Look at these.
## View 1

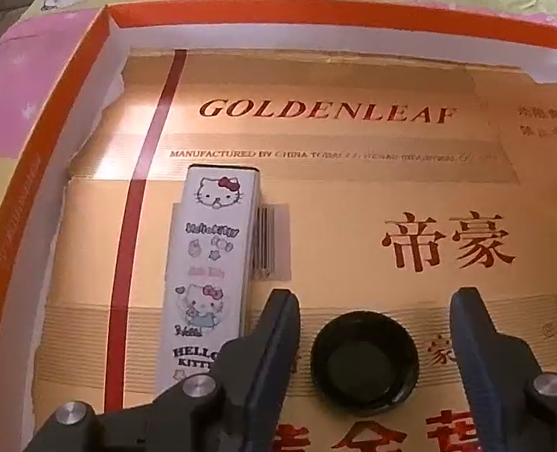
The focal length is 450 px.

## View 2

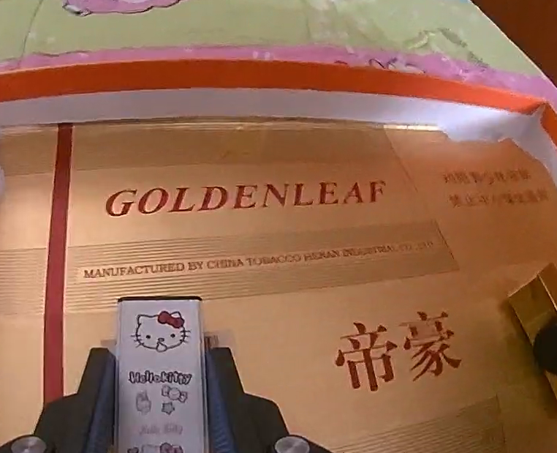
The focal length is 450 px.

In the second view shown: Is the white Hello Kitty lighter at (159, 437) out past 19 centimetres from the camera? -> no
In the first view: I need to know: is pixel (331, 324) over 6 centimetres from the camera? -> yes
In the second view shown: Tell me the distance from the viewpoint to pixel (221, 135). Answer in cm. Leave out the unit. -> 18.4
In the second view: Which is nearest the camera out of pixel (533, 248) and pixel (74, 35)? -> pixel (533, 248)
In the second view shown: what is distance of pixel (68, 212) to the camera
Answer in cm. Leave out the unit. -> 14.5
